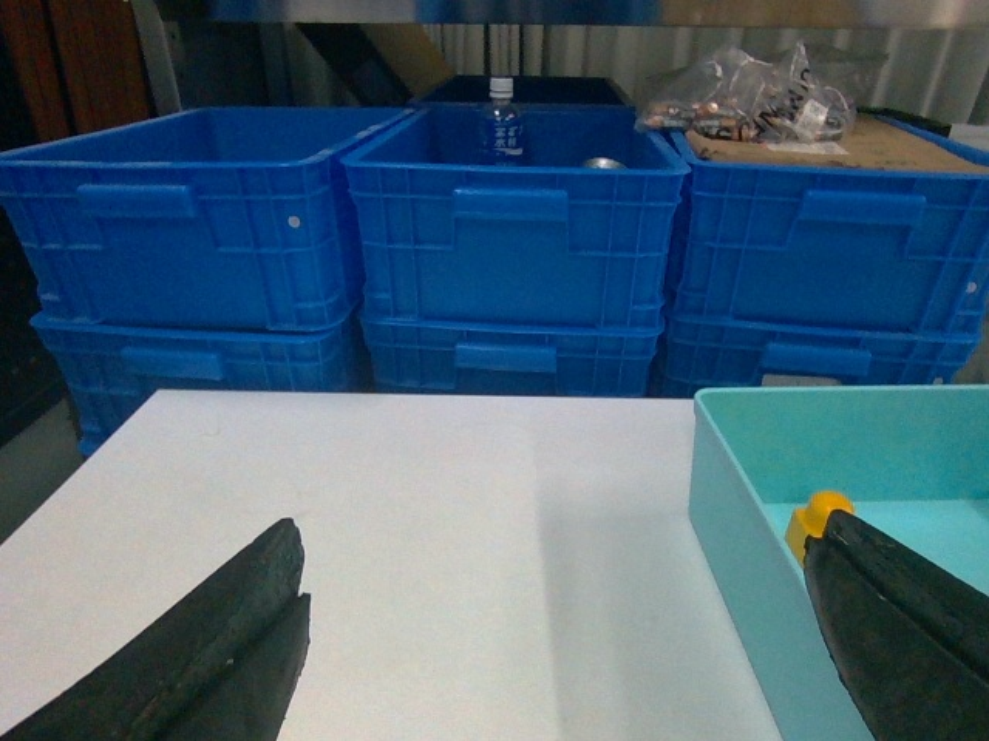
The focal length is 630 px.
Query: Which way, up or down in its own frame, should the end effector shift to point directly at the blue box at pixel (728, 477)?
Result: down
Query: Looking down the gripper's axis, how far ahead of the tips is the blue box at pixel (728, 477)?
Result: 21.8 centimetres
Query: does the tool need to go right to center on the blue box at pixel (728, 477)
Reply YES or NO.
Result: YES
